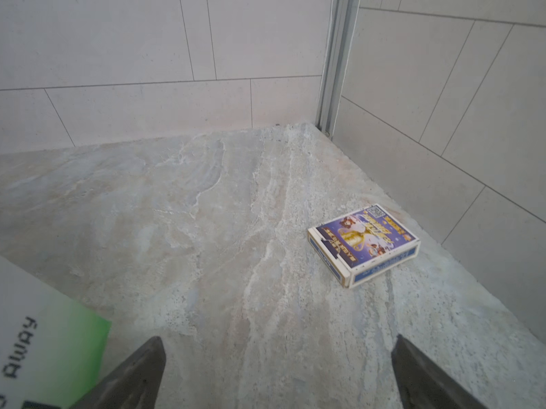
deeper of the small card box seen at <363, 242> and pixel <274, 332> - the small card box seen at <363, 242>
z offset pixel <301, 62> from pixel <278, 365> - 288 mm
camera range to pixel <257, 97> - 454 mm
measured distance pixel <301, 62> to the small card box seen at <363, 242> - 363 mm
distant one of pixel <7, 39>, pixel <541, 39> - pixel <7, 39>
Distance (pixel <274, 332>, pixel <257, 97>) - 401 mm
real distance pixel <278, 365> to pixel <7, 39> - 478 mm
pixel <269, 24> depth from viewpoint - 398 mm
